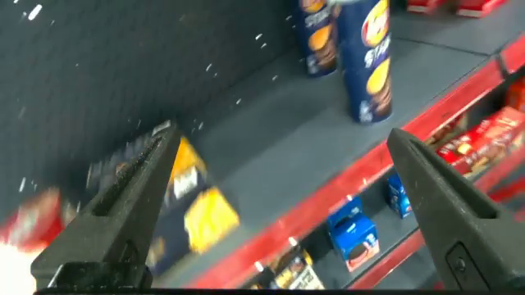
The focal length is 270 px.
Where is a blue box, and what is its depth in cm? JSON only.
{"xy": [398, 201], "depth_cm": 68.3}
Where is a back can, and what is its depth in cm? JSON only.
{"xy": [362, 15], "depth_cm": 30.3}
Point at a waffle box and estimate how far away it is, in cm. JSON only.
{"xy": [198, 215], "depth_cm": 33.6}
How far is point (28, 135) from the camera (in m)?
0.423
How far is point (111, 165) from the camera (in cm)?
41.3
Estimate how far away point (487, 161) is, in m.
0.705
